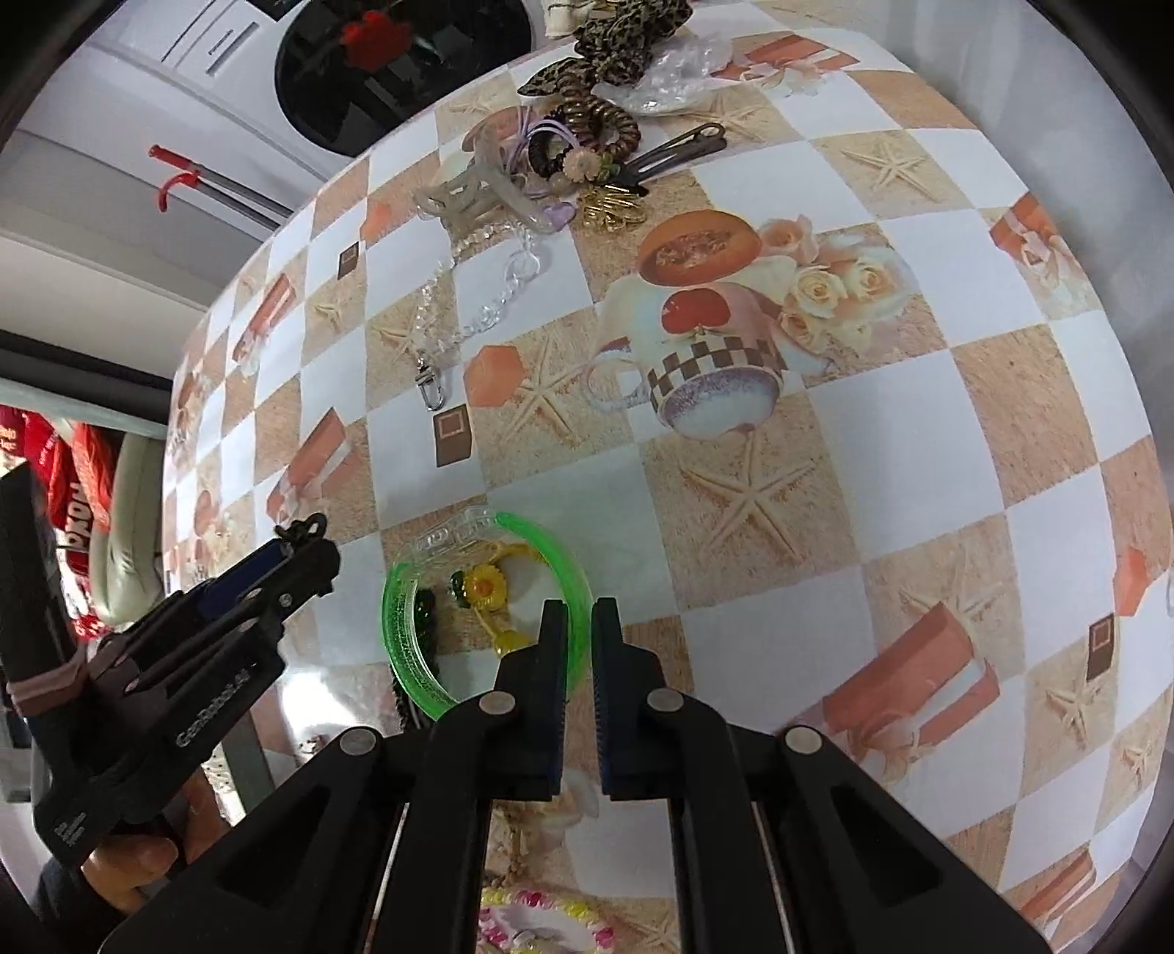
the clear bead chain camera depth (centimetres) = 19
